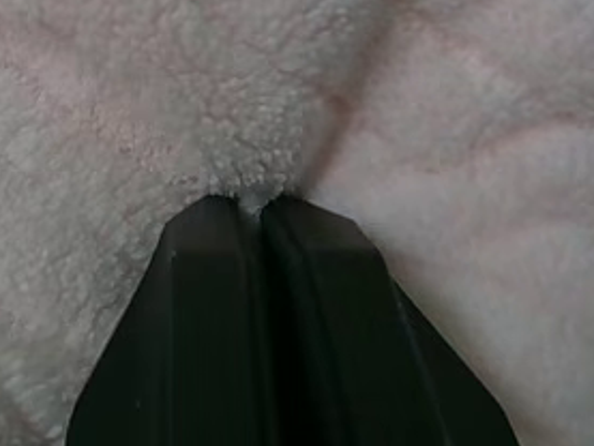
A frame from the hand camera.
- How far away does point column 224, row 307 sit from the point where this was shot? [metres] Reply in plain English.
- Along the camera's viewing axis, point column 224, row 307 is 0.073 m out.
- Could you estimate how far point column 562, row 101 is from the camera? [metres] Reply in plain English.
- In camera coordinates, point column 562, row 101 has a depth of 0.095 m.
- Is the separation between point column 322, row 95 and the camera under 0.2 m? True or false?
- true
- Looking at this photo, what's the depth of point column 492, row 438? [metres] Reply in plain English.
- Looking through the camera, point column 492, row 438 is about 0.070 m away.
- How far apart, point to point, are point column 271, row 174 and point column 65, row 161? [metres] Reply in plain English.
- The segment joining point column 271, row 174 and point column 65, row 161 has a length of 0.022 m.
